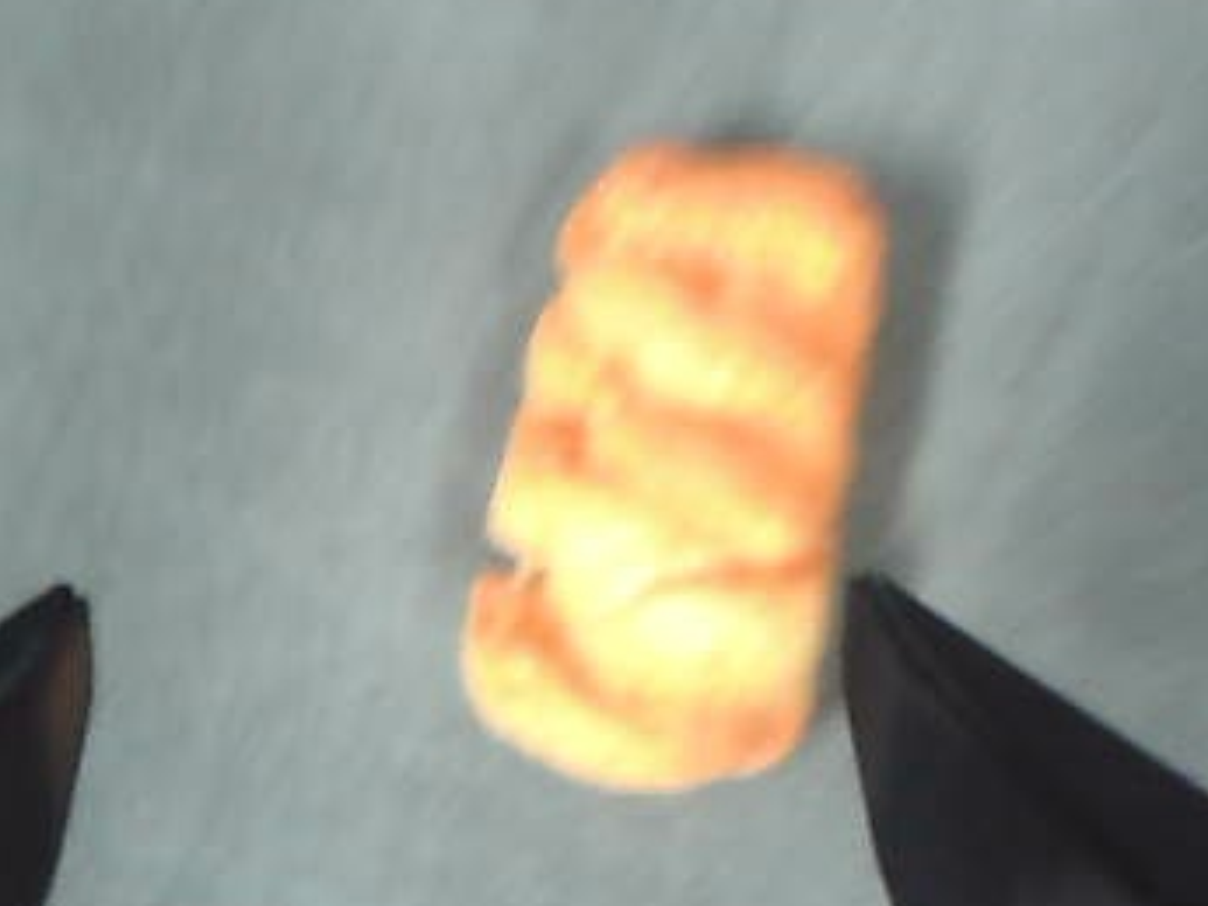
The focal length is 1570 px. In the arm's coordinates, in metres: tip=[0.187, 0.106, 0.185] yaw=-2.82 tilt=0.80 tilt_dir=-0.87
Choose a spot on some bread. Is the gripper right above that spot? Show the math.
Bread: at (684, 463)
Spot straight below the gripper: (776, 745)
Offset right in the image: about -0.009 m
Offset up in the image: about 0.041 m
Image right, in the arm's axes = (cos(yaw), sin(yaw)) = (cos(-2.82), sin(-2.82)) = (-0.949, -0.316)
Image up, in the arm's axes = (-sin(yaw), cos(yaw)) = (0.316, -0.949)
Move = offset right * image right + offset up * image up = -0.009 * (-0.949, -0.316) + 0.041 * (0.316, -0.949) = (0.021, -0.036) m
Target = tip + move = (0.187, 0.106) + (0.021, -0.036) = (0.208, 0.070) m
Length of the move = sqrt(0.021^2 + (-0.036)^2) = 0.042 m
Lined up (within 0.02 m)? 0.042 >= 0.02, so no
